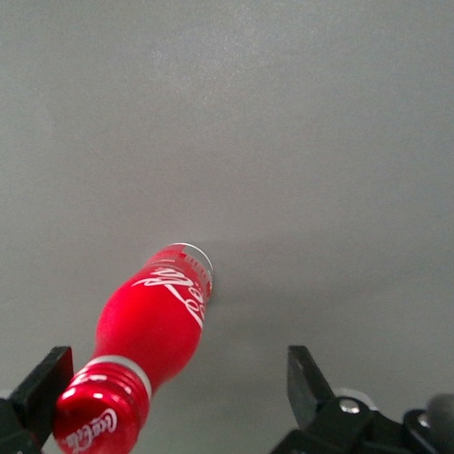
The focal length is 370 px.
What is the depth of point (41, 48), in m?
0.28
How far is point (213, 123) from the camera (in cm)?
27.4
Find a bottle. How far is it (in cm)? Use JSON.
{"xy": [149, 326], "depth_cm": 15.0}
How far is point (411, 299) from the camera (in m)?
0.28
